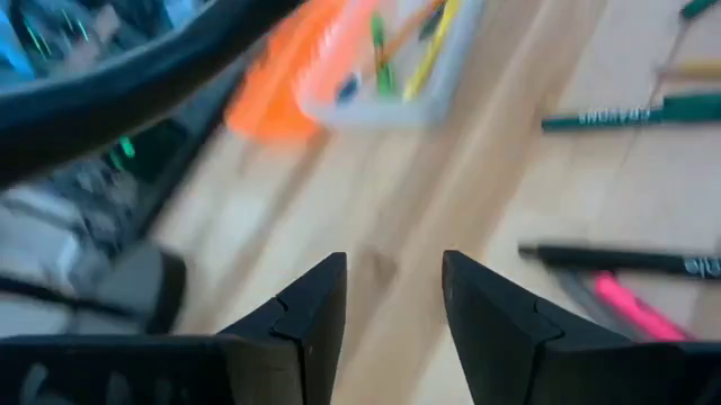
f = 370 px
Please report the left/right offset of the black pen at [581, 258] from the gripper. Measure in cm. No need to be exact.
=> 9 centimeters to the right.
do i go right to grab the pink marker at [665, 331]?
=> Yep.
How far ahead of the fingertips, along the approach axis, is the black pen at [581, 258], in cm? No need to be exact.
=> About 5 centimeters.
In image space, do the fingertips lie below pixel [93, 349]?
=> Nope.
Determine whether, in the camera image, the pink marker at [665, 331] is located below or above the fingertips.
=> Below.
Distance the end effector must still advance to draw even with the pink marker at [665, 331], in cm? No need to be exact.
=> About 2 centimeters.
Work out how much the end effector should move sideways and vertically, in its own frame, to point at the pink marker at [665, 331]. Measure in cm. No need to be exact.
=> 11 centimeters to the right / 4 centimeters down.
